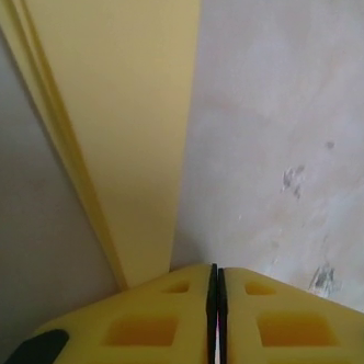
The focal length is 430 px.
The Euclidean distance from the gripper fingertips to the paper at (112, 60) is 54 mm.
